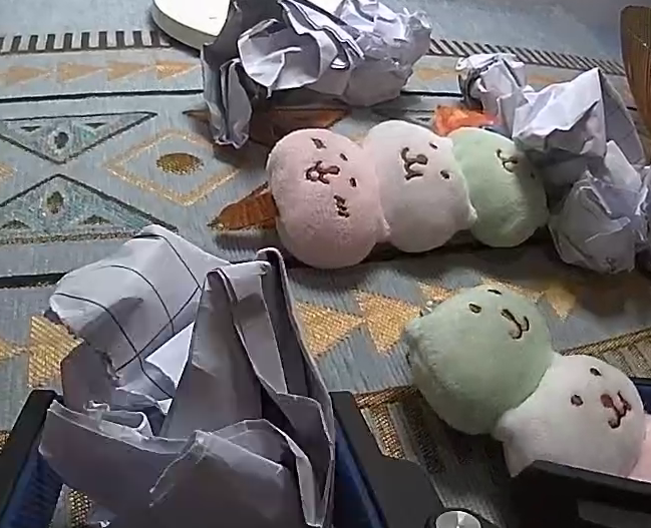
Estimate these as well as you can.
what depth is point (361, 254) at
20.8 centimetres
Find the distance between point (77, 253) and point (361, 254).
9.5 centimetres
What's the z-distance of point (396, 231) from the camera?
21.6 centimetres
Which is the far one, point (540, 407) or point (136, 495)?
point (540, 407)
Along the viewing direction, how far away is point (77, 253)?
19.2 centimetres
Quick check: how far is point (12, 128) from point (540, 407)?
23.3 centimetres
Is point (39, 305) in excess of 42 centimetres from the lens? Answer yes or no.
no
